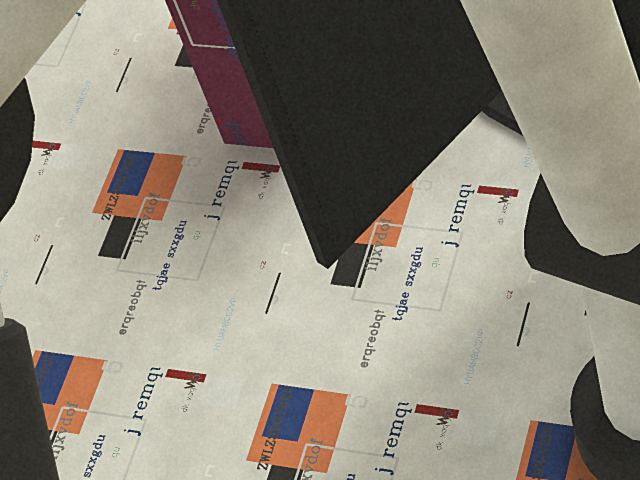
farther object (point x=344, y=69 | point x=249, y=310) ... point x=249, y=310
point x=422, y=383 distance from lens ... 108cm
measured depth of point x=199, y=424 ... 110cm
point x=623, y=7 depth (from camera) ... 114cm
